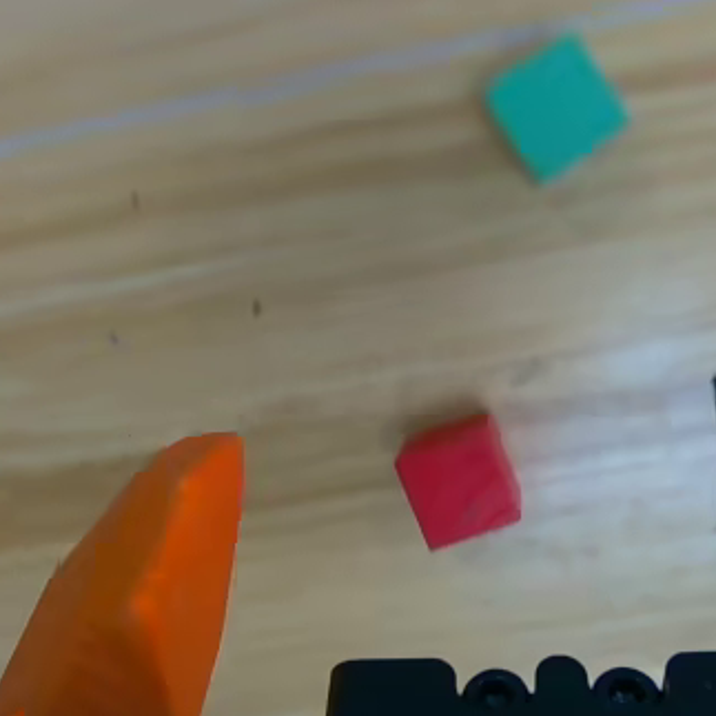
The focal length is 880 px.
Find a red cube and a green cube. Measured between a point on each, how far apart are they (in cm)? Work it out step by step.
Red cube: pixel (457, 473), depth ≈ 34.8 cm
Green cube: pixel (555, 107), depth ≈ 32.0 cm
Gap in the image plane ≈ 14.1 cm
Depth gap = 34.8 − 32.0 = 2.8 cm
Total distance = √(gap in the image plane² + depth gap²) = √(14.1² + 2.8²) = 14.4 cm
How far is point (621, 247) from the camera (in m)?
0.366
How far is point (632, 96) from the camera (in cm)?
35.5
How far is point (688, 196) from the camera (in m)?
0.360
